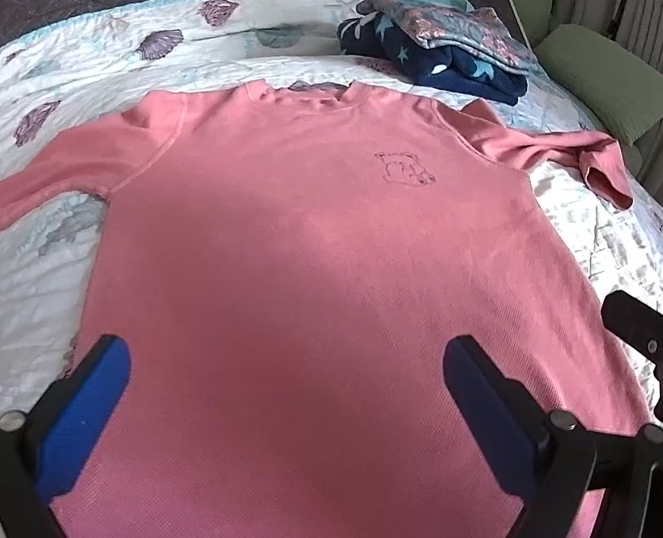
(1) Work out how far the pink shirt located at [320, 289] is from the camera's viewpoint. [inches]
Solution: Depth: 10.4 inches.
(2) From the camera, how far is the point at [308, 402] (inches)?
Solution: About 8.2 inches.
(3) how far is it the point at [446, 225] to the pink shirt located at [320, 289]
[inches]
Solution: The distance is about 5.1 inches.
(4) As seen in the photo, which lies farther from the camera: the point at [250, 455] or the point at [549, 428]?
Solution: The point at [250, 455] is more distant.
(5) How much more distant than the point at [203, 322] is the point at [446, 225] (inches)?
Solution: 3.6 inches farther.
(6) i need the depth for the point at [384, 297]
[inches]
Solution: 10.5 inches, roughly.
(7) the depth at the point at [143, 308] (inches)?
Solution: It's 8.6 inches away.
